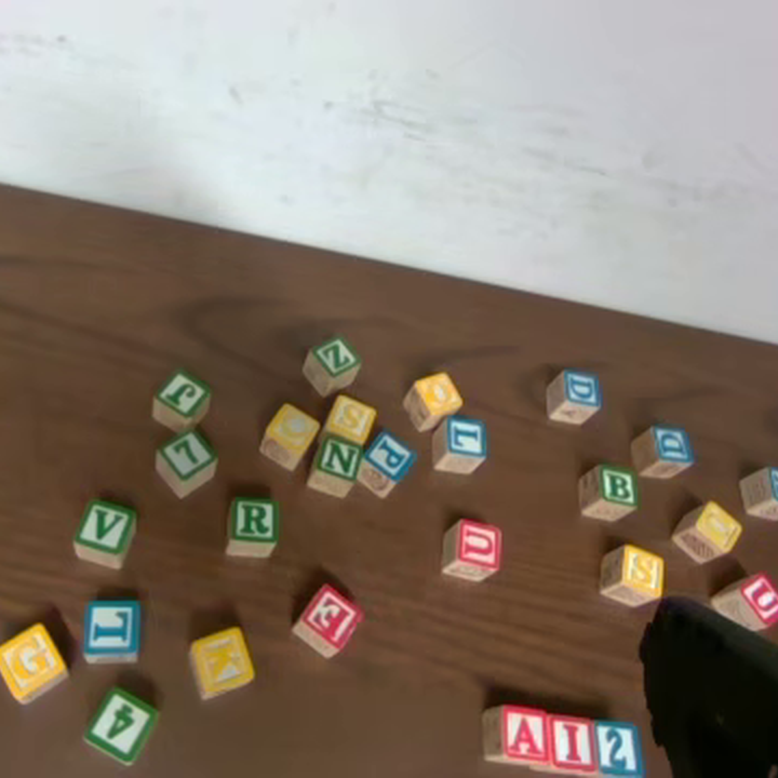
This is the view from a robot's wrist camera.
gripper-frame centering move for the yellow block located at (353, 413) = 4.4cm right and 16.7cm down
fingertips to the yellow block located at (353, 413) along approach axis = 37.8cm
